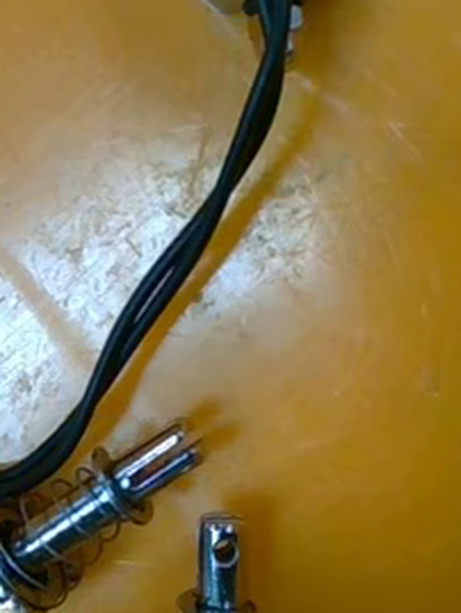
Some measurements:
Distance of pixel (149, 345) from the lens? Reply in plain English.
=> Along the camera's viewing axis, pixel (149, 345) is 4.0 in out.
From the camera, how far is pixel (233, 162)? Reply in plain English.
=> The camera sees pixel (233, 162) at a depth of 3.6 in.
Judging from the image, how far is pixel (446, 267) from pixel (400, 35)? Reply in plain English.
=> The 3D distance between pixel (446, 267) and pixel (400, 35) comes to 0.9 in.
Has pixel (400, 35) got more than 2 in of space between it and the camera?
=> Yes
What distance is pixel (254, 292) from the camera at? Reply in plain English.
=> The distance between the lens and pixel (254, 292) is 3.9 in.
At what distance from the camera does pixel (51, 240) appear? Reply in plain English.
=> The z-distance from the camera to pixel (51, 240) is 4.0 in.
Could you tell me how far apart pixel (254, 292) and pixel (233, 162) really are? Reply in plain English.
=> The distance from pixel (254, 292) to pixel (233, 162) is 0.6 in.
